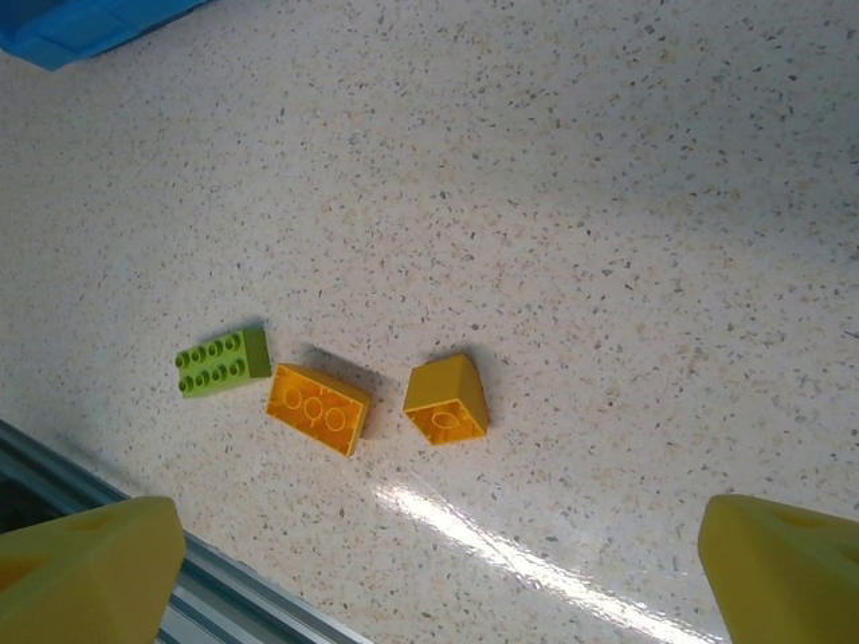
Operator: Starting above the long orange brick at (x=317, y=411), does the gripper need to move right in the image to reach the small orange brick at (x=446, y=399)?
A) no
B) yes
Robot: B
Operator: From the camera's point of view, which way should the gripper move to reach the green brick at (x=223, y=362), right or left?
A) left
B) right
Robot: A
Operator: Spin the picture a full turn in its own plane. Which side of the small orange brick at (x=446, y=399) is the long orange brick at (x=317, y=411) on then, right or left?
A) right
B) left
Robot: B
Operator: Suppose two copies of the green brick at (x=223, y=362) slid sideways at the same speed in opposite directions. Which way, left or right, is the one that exits the photo last going?
A) left
B) right
Robot: B
